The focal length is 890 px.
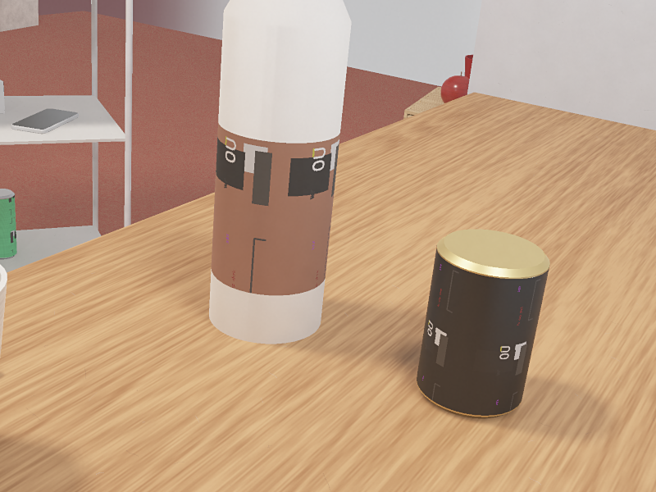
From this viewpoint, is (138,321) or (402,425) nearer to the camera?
(402,425)

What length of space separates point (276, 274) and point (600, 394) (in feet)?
0.81

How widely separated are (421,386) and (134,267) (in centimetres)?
28.6

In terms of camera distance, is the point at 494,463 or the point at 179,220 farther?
the point at 179,220

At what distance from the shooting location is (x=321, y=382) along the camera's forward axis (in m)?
0.62

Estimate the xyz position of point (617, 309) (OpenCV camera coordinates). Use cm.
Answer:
(25.2, 5.5, 77.9)

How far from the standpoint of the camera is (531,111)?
4.798ft

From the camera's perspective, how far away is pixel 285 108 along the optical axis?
59.6cm

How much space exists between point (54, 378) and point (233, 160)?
189mm

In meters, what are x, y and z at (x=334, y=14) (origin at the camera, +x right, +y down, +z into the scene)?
(0.005, -0.153, 0.591)

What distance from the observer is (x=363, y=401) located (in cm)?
60.4

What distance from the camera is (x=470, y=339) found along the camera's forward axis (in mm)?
573

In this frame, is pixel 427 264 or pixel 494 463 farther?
pixel 427 264

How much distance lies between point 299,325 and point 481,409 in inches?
6.04

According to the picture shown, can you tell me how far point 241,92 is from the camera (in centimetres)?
60.0

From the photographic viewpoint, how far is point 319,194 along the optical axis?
2.082 feet

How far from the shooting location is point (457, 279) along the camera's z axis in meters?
0.56

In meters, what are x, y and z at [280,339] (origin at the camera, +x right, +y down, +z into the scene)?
(-0.036, 0.069, 0.665)

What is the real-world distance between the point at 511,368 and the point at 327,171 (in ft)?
0.61

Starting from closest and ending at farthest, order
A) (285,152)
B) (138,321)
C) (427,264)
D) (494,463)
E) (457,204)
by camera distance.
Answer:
1. (494,463)
2. (285,152)
3. (138,321)
4. (427,264)
5. (457,204)

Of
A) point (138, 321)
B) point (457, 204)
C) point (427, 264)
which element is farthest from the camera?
point (457, 204)

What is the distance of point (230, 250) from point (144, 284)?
125 mm

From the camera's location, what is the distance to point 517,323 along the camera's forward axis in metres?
0.57
